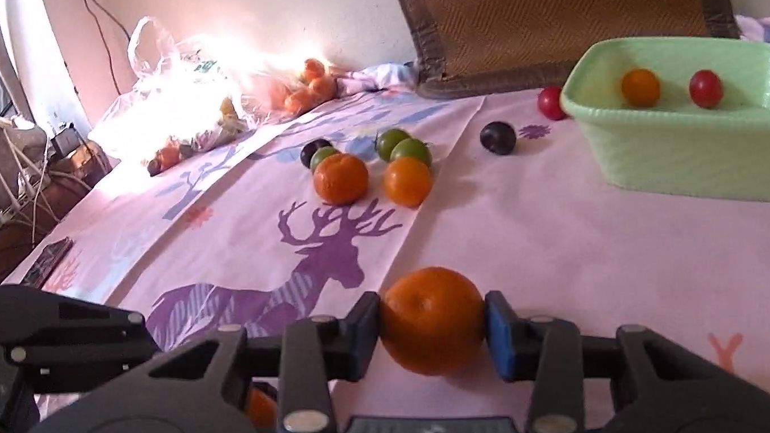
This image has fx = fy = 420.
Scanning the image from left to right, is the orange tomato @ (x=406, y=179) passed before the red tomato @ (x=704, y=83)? yes
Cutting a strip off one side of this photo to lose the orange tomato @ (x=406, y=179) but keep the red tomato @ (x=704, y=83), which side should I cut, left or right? left
